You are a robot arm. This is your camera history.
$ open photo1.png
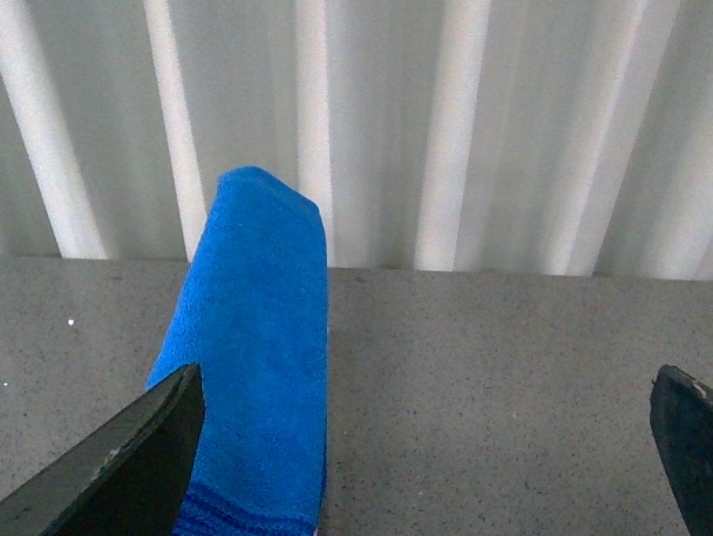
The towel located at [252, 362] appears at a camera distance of 0.292 m.
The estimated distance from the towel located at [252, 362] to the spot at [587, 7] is 0.482 m.
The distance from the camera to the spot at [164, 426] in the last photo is 0.085 m.
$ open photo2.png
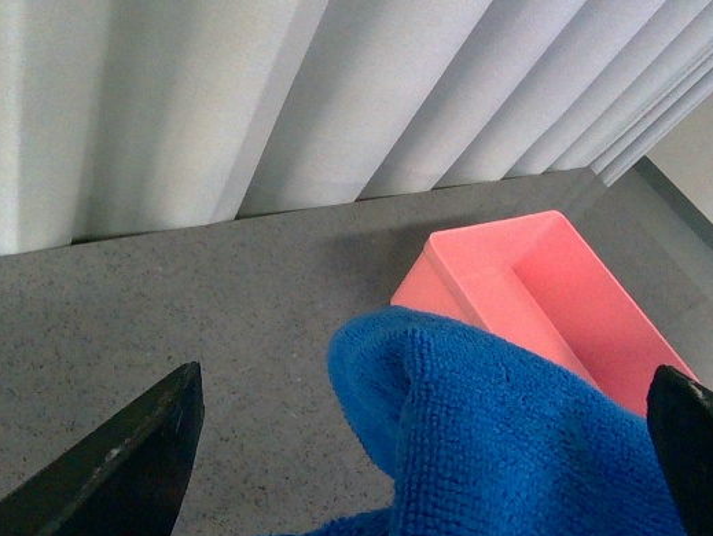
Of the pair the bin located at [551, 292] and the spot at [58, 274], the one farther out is the bin located at [551, 292].
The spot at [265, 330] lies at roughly 0.510 m from the camera.
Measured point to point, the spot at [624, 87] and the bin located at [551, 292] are 0.370 m apart.
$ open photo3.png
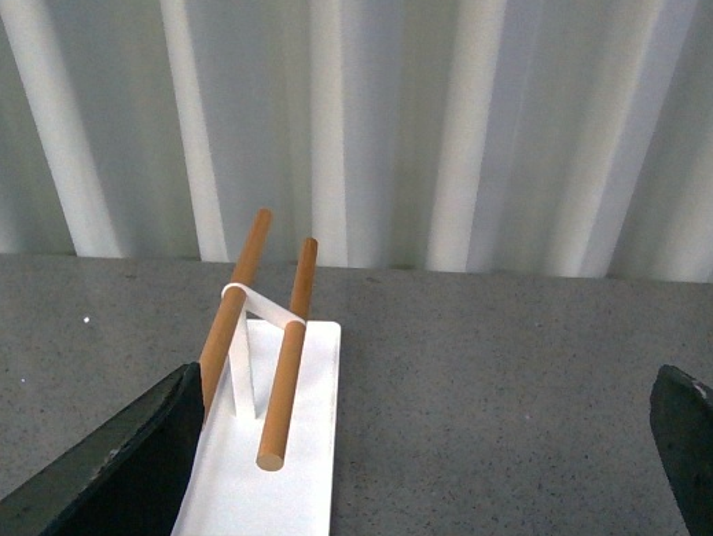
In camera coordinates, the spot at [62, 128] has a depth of 0.586 m.
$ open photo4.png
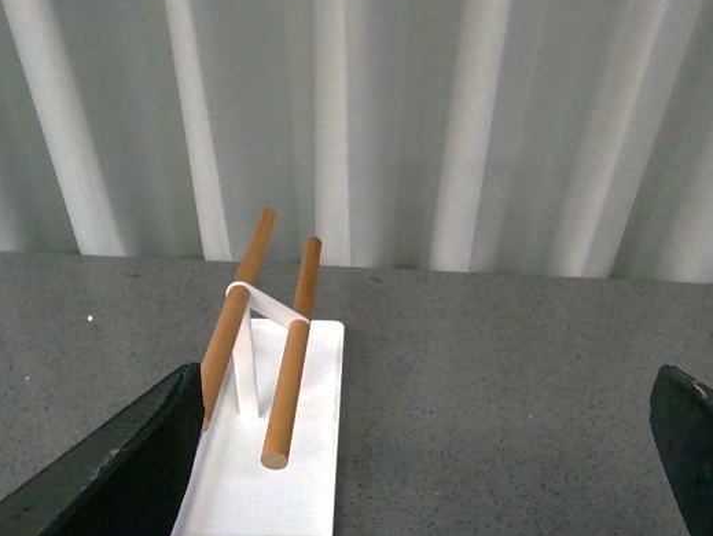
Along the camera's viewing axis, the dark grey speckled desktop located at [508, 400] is 0.489 m out.
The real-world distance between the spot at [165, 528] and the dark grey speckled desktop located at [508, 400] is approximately 0.442 m.
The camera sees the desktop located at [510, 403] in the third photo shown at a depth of 0.486 m.
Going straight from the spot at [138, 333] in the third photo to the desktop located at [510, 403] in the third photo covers 0.372 m.
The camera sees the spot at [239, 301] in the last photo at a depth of 0.368 m.
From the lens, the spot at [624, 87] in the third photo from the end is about 0.828 m away.
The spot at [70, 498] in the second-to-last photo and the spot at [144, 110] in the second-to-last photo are 0.627 m apart.
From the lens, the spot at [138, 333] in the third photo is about 0.561 m away.
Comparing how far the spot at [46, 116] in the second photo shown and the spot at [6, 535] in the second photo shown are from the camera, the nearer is the spot at [6, 535] in the second photo shown.
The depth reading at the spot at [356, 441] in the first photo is 0.445 m.
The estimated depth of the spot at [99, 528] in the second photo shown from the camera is 0.069 m.
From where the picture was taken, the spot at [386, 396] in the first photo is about 0.491 m away.
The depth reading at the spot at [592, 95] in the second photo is 0.841 m.
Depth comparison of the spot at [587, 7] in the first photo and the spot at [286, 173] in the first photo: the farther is the spot at [286, 173] in the first photo.
